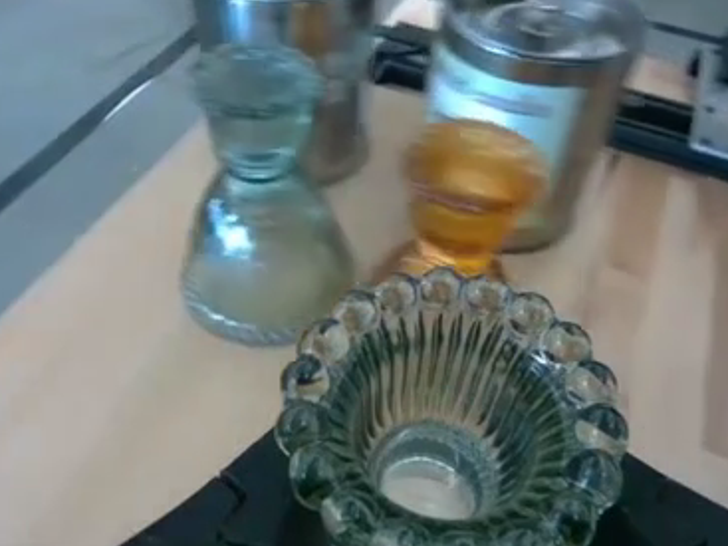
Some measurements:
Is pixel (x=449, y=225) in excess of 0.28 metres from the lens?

nope

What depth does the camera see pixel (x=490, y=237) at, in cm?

18.3 centimetres

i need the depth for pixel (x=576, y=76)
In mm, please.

219 millimetres

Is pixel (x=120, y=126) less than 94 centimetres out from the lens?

nope

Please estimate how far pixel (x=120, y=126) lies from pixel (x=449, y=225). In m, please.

1.969 metres

